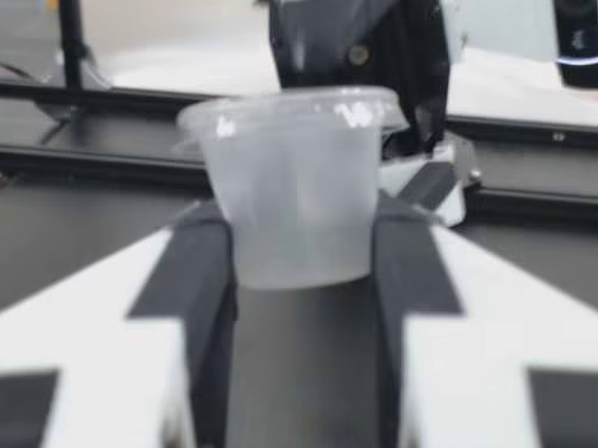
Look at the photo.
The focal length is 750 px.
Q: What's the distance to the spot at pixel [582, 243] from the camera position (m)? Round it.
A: 0.62 m
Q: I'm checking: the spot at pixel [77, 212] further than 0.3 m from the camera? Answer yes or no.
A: yes
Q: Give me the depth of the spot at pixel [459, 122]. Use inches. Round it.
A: 31 in
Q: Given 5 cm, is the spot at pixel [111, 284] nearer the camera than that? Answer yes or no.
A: no
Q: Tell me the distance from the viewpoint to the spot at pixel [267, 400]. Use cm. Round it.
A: 43 cm
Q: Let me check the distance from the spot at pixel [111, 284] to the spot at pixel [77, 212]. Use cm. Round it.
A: 56 cm
